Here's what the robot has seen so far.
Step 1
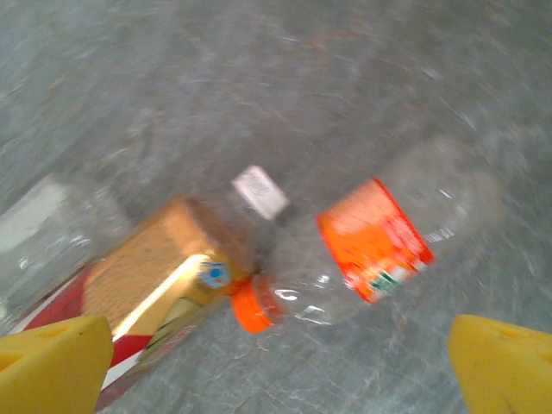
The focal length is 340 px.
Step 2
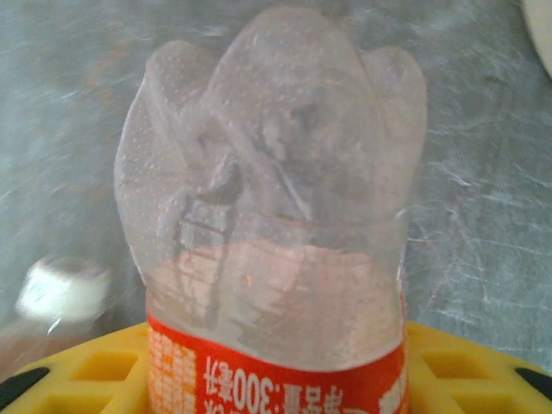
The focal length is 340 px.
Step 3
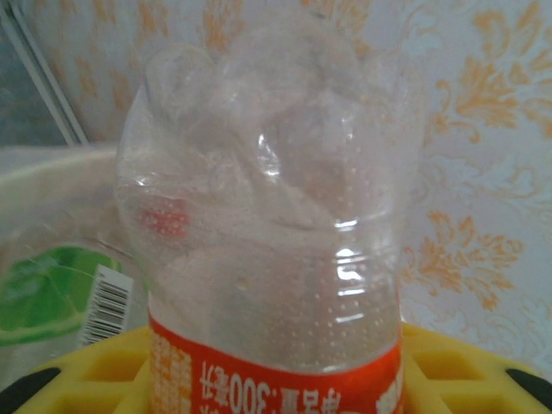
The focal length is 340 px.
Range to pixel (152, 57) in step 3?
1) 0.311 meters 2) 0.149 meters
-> 1
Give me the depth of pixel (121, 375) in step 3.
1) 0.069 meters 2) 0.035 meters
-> 1
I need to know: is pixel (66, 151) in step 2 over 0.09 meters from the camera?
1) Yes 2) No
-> 1
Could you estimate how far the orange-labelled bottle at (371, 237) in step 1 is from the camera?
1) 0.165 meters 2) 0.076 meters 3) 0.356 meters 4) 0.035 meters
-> 1
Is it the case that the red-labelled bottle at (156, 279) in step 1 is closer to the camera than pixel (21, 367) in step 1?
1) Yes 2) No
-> 2
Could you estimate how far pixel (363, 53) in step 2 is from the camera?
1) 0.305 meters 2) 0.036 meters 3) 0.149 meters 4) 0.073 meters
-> 3
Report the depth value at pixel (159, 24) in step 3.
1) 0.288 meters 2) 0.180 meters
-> 1
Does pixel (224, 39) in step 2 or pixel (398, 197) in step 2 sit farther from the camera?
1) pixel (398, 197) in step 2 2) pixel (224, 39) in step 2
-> 2
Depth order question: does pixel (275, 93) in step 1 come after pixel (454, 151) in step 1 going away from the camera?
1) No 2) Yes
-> 2
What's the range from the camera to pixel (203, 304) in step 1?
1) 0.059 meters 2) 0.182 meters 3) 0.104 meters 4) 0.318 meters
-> 2
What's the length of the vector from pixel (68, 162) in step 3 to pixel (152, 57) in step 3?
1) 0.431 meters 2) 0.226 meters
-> 2
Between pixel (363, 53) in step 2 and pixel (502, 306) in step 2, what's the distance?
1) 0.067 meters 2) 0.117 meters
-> 2
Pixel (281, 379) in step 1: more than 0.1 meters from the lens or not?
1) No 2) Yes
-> 2
